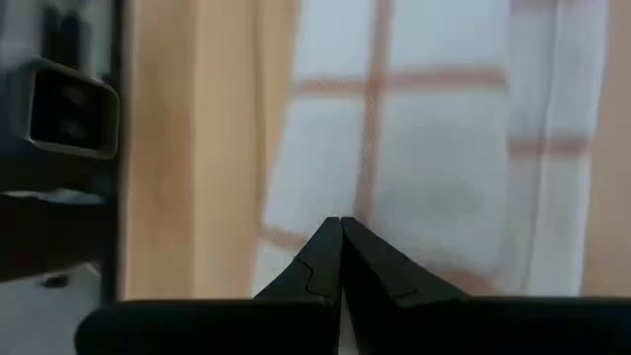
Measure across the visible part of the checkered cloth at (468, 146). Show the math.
Real size ≈ 11.6 cm
Edge pixels: (279, 146), (588, 147)
Size in pixels = √((588 - 279)² + (147 - 146)²) = 309 px
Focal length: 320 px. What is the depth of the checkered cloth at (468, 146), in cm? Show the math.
Depth = focal length × real size / size in pixels = 320 × 11.6 / 309 = 12.0 cm
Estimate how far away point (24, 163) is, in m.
0.157
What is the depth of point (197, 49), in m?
0.169
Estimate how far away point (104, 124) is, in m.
0.186
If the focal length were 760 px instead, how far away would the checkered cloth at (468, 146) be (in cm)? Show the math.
Depth = focal length × real size / size in pixels = 760 × 11.6 / 309 = 28.5 cm
